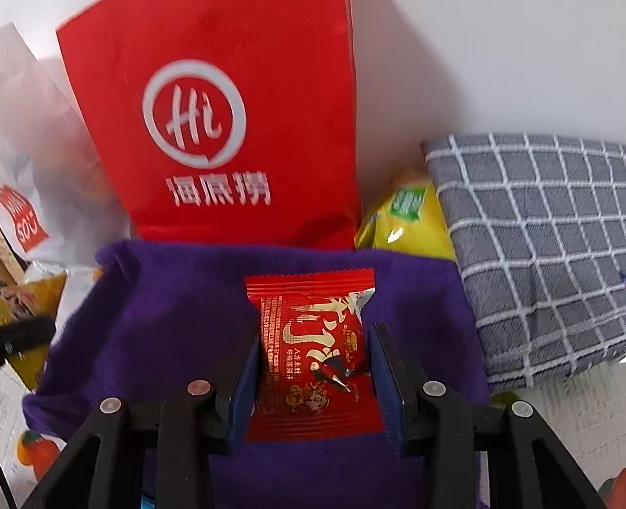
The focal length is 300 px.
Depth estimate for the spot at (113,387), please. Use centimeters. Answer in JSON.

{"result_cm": 19.8}

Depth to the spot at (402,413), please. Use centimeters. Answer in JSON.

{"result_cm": 6.5}

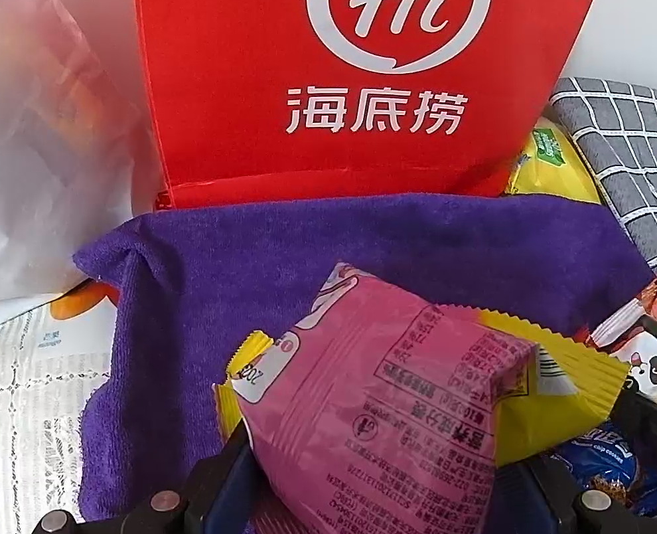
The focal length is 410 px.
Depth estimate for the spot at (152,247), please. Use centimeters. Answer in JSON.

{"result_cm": 20.2}

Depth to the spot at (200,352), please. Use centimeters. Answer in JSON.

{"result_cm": 19.8}

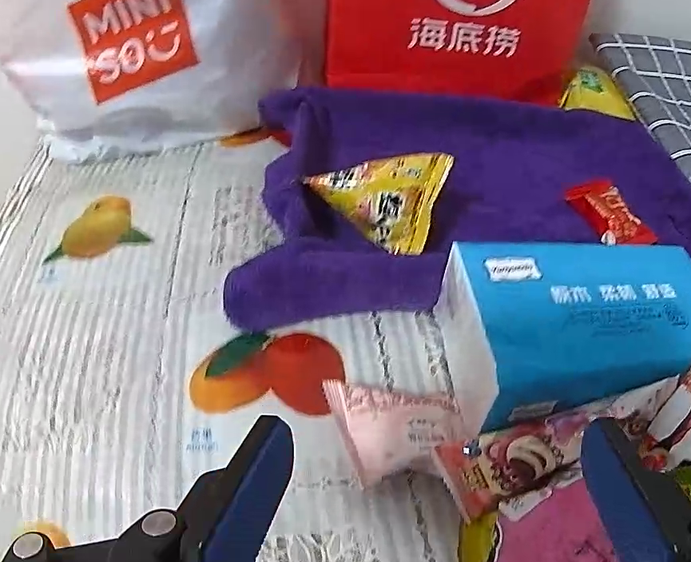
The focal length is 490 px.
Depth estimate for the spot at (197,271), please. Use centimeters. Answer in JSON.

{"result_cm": 29.9}

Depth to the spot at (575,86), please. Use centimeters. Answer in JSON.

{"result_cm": 42.8}

